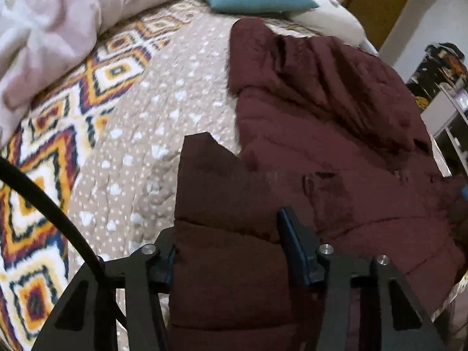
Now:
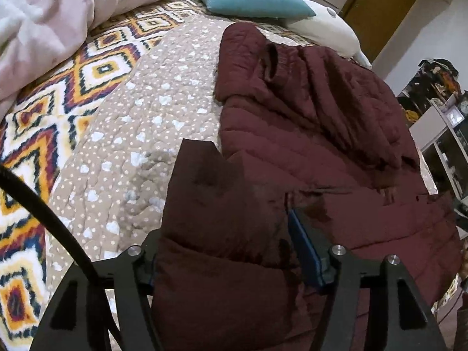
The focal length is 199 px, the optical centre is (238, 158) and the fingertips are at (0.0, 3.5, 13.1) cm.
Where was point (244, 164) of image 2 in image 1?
[256, 152]
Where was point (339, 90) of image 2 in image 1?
[348, 77]
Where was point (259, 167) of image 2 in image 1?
[276, 152]
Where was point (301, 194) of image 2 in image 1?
[318, 176]
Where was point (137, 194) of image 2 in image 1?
[160, 185]
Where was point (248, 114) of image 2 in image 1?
[262, 104]
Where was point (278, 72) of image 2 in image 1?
[288, 63]
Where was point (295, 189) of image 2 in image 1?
[311, 172]
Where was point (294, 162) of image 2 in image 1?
[309, 147]
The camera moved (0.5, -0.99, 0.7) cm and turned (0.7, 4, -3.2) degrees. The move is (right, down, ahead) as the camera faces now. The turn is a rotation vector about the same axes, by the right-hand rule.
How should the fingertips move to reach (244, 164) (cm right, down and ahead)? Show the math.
Same point in image 1: (256, 152)
Lens distortion: small
Without the rotation = (256, 152) rotated by (-0.7, -4, 3.2) degrees = (242, 155)
Parallax in y = 155 - 164 = -9 px, too small to triangulate
Estimated depth ~ 17.3 cm
Right of the camera = (x - centre x) * depth / focal length = (244 - 238) * 17.3 / 199 = 0.5 cm
Down from the camera = (y - centre y) * depth / focal length = (164 - 158) * 17.3 / 199 = 0.5 cm
From the fingertips = (right, down, depth) - fingertips = (0.5, 0.5, 17.3) - (0.0, 3.5, 13.1) = (0.5, -3.0, 4.2) cm
Between the fingers? no
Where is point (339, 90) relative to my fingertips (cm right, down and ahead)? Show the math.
Same point in image 1: (348, 77)
Lens distortion: too large to triangulate
Estimated depth ~ 26.0 cm
Right of the camera ~ 15.2 cm
Down from the camera ~ -10.3 cm
From the fingertips = (right, down, depth) - fingertips = (15.2, -10.3, 26.0) - (0.0, 3.5, 13.1) = (15.2, -13.8, 12.9) cm
Between the fingers? no
